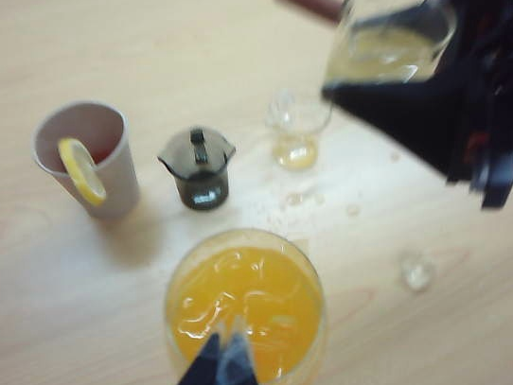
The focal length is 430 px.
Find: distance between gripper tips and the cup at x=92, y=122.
33.3 cm.
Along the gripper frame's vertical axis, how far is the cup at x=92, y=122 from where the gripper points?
Down: 6.1 cm.
